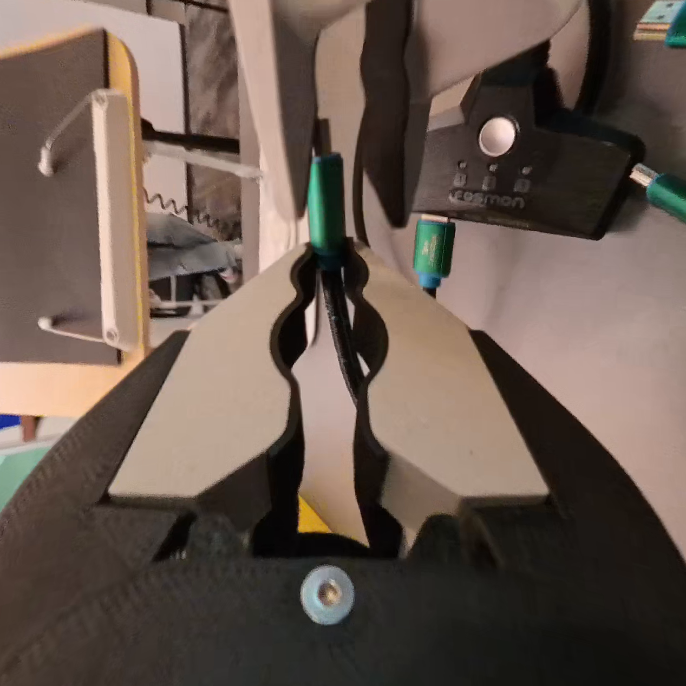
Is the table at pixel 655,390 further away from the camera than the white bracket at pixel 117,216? no
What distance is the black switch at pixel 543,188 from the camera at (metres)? 0.169
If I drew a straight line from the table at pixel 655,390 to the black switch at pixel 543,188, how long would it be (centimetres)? 8.8
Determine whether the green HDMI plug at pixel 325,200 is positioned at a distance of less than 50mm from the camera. no
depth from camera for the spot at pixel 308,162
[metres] 0.096
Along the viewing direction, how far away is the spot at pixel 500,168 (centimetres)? 17.4
